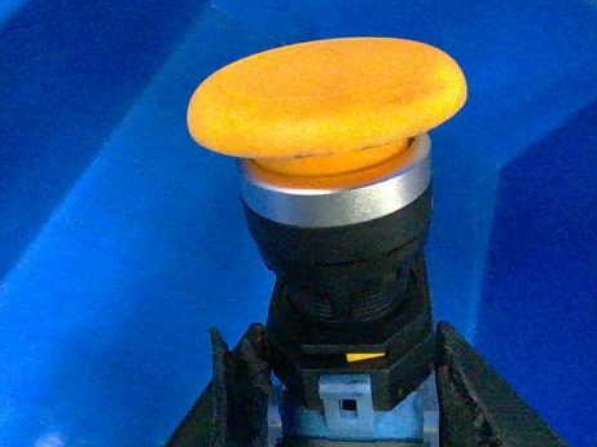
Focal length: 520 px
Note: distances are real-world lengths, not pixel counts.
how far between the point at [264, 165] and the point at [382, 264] 0.9 inches
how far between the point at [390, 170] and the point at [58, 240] 10.2 inches
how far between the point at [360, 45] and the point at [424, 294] 1.6 inches
